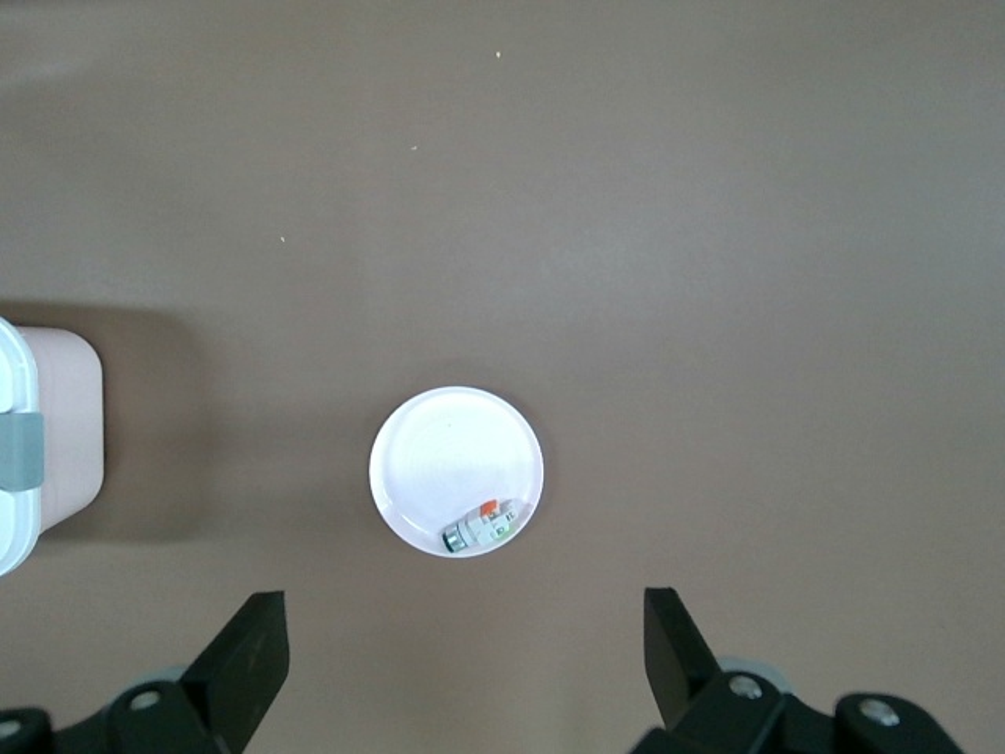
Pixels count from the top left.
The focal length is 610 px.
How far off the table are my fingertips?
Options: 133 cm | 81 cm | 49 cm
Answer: 49 cm
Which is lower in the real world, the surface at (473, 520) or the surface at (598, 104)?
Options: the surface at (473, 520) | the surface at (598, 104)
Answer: the surface at (598, 104)
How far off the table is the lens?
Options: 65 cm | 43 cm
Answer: 65 cm
